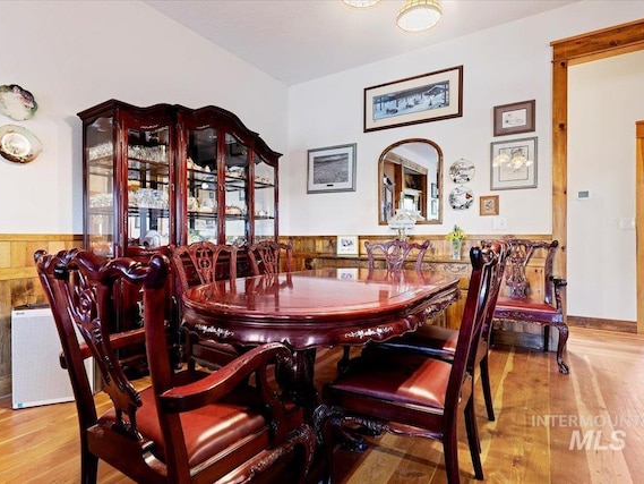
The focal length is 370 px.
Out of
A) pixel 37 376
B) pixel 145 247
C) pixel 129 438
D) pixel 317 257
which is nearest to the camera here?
pixel 129 438

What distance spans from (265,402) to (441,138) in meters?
3.24

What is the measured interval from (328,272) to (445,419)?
4.55 ft

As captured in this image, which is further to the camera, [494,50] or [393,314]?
[494,50]

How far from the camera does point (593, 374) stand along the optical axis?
8.73 feet

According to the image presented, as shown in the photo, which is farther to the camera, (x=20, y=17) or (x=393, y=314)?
(x=20, y=17)

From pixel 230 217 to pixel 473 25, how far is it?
278cm

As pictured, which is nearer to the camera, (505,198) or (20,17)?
(20,17)

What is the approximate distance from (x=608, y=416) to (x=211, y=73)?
3.97m

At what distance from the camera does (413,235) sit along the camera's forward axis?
379cm

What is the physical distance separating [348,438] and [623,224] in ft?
12.7

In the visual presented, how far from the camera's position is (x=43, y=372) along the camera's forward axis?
81.8 inches

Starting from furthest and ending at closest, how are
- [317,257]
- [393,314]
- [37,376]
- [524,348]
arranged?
[317,257], [524,348], [37,376], [393,314]

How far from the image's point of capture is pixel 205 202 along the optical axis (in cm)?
315

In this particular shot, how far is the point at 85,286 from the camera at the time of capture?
983 millimetres

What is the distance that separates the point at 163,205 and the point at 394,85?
2.62 meters

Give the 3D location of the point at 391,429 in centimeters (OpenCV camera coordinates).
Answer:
(23, 63, 128)

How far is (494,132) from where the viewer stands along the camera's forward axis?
3.42m

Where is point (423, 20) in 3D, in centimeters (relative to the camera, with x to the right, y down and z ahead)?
(64, -139, 237)

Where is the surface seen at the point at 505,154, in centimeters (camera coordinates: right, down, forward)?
(162, -77, 337)

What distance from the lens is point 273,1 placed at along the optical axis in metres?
2.95

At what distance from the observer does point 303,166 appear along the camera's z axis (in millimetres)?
4483

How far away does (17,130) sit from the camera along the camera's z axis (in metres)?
2.25
